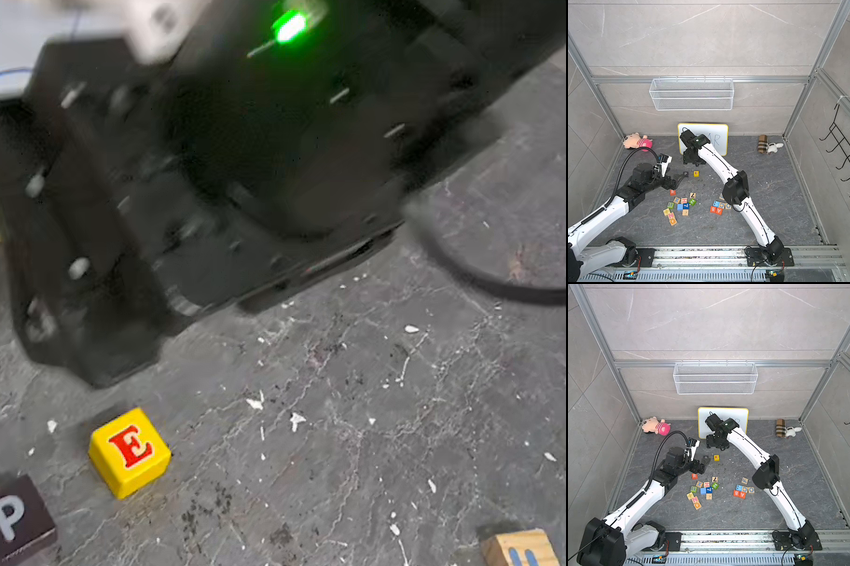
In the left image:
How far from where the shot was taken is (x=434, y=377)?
0.40 m

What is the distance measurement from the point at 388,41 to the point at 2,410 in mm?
255

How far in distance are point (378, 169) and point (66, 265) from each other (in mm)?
70

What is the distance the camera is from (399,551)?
0.32m

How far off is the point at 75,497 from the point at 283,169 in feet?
0.69

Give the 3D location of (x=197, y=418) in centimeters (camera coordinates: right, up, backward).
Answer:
(-4.7, -6.8, -32.5)

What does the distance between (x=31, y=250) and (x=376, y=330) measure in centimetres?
29.4

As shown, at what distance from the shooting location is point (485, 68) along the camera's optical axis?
11.8 cm

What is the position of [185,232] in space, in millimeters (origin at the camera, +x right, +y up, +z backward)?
(-22, 10, -134)

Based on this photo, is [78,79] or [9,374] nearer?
[78,79]

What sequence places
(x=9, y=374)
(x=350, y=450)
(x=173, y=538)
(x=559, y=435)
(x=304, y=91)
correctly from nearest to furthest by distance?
1. (x=304, y=91)
2. (x=173, y=538)
3. (x=9, y=374)
4. (x=350, y=450)
5. (x=559, y=435)

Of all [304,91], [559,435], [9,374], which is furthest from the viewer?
[559,435]

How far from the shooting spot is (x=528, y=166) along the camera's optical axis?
0.59 meters

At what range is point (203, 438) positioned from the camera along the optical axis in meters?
0.32

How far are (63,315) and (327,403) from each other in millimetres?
244

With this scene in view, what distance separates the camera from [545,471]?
0.39 m

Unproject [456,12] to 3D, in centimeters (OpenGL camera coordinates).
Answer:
(2.6, 3.9, -10.9)

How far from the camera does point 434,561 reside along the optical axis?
32.2cm

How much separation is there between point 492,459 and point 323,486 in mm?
109

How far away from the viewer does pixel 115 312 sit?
142 millimetres

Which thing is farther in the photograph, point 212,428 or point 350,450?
point 350,450

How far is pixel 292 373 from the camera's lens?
366 millimetres

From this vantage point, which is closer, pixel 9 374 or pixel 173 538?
pixel 173 538
